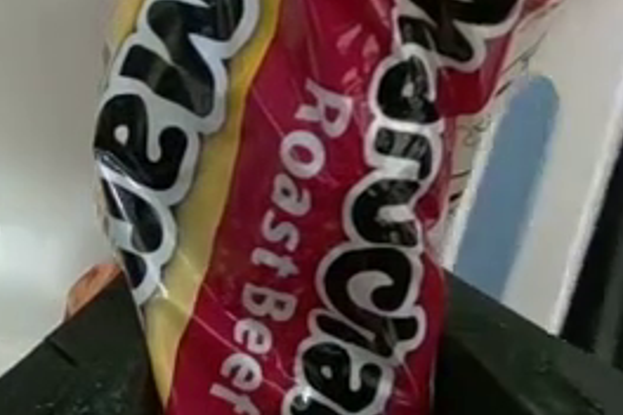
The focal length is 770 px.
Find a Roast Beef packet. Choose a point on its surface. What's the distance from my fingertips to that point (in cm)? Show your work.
Where the fingertips would meet: at (296, 286), depth: about 10.9 cm
Roast Beef packet: at (357, 114), depth: about 6.5 cm
Ahead = object depth - fingertip depth = 6.5 - 10.9 = -4.4 cm
Right of the fingertips: about 0.1 cm
Down from the fingertips: about -2.2 cm
Straight-line distance = sqrt(ahead^2 + right^2 + down^2) = sqrt((-4.4)^2 + 0.1^2 + (-2.2)^2) = 4.9 cm
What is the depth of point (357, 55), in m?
0.06
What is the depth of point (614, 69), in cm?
14.1
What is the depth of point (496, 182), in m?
0.15
